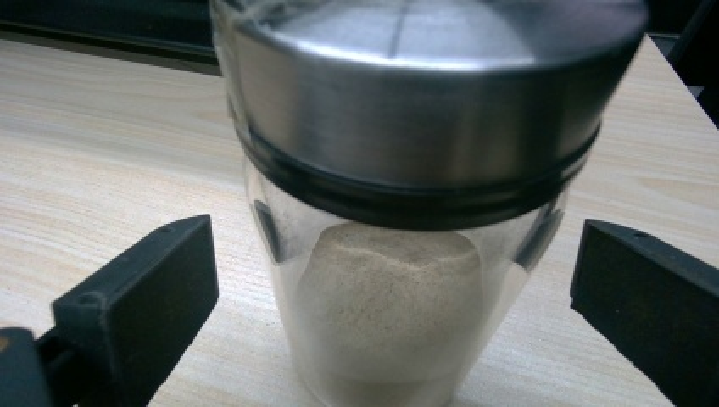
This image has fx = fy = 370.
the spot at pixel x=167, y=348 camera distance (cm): 7.2
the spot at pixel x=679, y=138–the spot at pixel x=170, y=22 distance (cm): 55.6
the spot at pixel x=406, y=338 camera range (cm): 10.3
